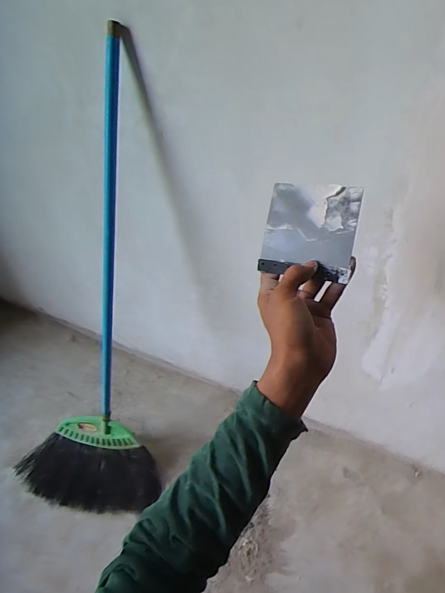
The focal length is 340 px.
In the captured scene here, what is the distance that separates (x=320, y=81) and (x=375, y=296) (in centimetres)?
33.0

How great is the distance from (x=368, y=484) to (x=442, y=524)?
146 mm

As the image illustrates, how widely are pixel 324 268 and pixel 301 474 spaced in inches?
24.56

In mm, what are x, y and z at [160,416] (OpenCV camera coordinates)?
(-158, 307, 871)

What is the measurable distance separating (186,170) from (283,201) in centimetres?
27.0

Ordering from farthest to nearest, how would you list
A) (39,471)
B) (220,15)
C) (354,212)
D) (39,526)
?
(39,471) → (39,526) → (220,15) → (354,212)

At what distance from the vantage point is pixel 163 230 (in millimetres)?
787

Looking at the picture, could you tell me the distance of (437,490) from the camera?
736mm

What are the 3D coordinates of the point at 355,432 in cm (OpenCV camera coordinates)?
(31.4, 32.0, 80.4)

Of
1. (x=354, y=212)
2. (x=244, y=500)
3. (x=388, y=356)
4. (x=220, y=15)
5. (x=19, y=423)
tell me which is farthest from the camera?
(x=19, y=423)

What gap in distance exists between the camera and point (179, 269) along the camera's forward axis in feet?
2.979

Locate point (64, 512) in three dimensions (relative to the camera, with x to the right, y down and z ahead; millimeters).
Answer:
(-335, 459, 723)

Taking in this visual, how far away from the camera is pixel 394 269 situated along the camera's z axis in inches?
20.68

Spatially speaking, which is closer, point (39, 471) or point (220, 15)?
point (220, 15)

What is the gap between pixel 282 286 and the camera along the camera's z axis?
33.7 centimetres

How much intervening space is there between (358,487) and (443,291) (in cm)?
48.8

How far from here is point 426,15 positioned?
352 mm

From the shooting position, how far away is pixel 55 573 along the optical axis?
657mm

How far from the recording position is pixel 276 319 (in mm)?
338

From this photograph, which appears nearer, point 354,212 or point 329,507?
point 354,212

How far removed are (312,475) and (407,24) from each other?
82.1 cm

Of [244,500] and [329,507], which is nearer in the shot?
[244,500]

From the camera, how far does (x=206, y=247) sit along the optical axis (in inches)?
26.65
